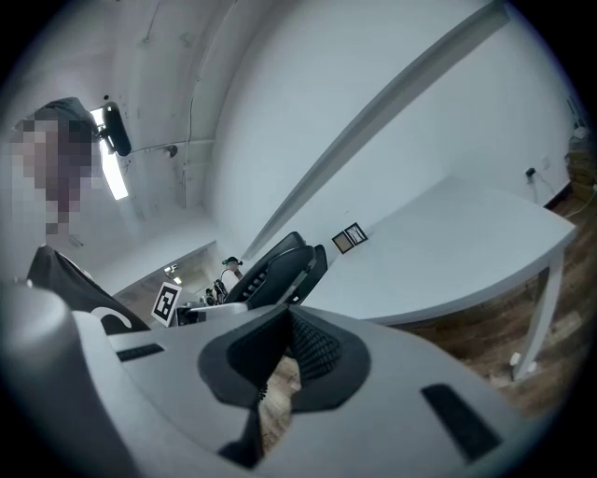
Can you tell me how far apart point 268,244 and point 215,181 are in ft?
4.304

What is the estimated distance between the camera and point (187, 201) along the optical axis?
227.4 centimetres

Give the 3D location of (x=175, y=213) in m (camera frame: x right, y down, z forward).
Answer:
(-2.366, -0.471, 2.234)

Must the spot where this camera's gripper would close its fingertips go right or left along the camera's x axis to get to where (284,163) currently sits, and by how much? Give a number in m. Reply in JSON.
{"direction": "left", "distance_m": 0.103}

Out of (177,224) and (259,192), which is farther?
(177,224)

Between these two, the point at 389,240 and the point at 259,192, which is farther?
the point at 259,192

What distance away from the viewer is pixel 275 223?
5.846 feet

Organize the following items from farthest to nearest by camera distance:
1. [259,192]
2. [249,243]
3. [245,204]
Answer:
[249,243]
[245,204]
[259,192]

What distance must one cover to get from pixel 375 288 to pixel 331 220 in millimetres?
954

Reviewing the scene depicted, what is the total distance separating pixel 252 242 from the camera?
2.060 m

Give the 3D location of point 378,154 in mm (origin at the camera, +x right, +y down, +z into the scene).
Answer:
(578, -593, 843)

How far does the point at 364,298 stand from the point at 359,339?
1.392ft

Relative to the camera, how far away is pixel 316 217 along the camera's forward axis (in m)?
1.394

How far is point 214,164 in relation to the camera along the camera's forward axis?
5.996 ft

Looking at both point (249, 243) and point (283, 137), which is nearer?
point (283, 137)

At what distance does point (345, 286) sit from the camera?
0.576 m

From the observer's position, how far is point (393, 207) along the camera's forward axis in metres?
0.939

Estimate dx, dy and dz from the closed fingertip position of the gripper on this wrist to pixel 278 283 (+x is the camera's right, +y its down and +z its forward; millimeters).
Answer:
(-17, 6, 69)

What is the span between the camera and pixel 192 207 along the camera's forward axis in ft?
8.159

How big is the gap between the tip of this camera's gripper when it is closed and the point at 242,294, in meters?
0.112

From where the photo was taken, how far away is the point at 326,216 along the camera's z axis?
132.1 cm

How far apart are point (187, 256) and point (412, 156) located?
3.243m

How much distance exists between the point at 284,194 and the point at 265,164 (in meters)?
0.372

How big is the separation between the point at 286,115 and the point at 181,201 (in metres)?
2.565

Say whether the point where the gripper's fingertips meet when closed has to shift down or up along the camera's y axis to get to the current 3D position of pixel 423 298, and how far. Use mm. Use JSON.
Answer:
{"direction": "down", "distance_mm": 87}

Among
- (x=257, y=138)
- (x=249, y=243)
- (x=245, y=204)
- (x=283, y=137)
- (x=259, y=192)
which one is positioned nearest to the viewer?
(x=283, y=137)

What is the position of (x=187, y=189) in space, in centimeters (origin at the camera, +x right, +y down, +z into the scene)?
(-190.9, -84.0, 201.1)
